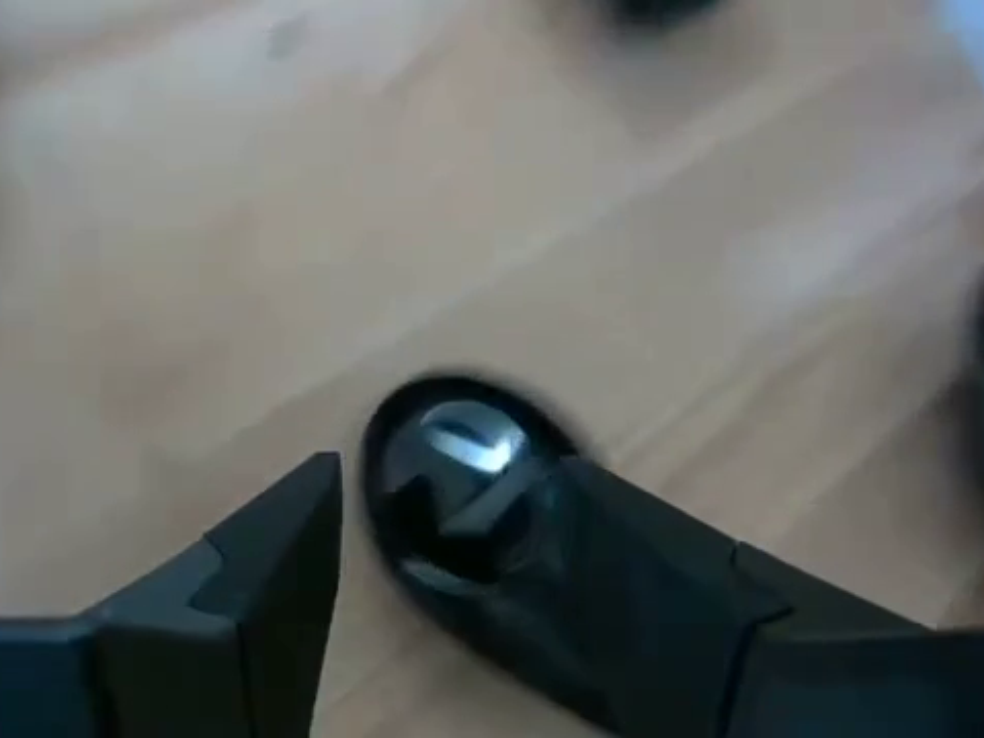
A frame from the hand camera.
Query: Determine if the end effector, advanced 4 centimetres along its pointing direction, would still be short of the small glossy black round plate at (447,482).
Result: No
